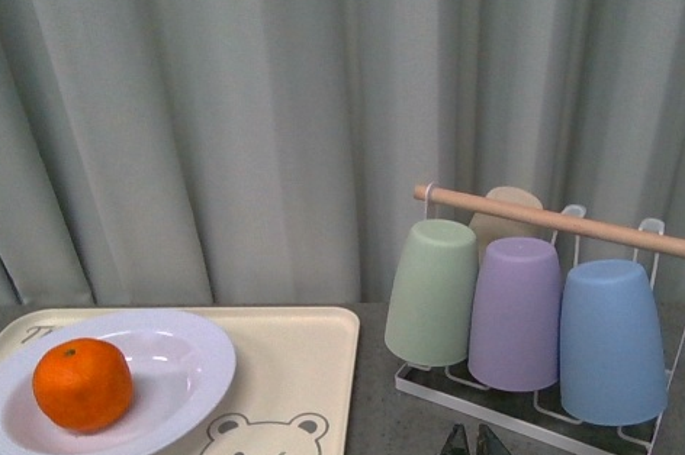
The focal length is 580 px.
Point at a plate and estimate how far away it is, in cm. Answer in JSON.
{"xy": [180, 357], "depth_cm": 58.2}
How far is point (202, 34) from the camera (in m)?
0.529
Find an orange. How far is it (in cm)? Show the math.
Location: (83, 383)
Endpoints: (62, 343), (104, 426)
Apparent size = √((104 - 62)² + (426 - 343)²) = 93 px
Actual size ≈ 7.9 cm
Depth = focal length × actual size / apparent size = 580 × 7.9 / 93 = 49.3 cm
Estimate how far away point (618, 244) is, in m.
0.446
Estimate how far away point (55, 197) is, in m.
0.628
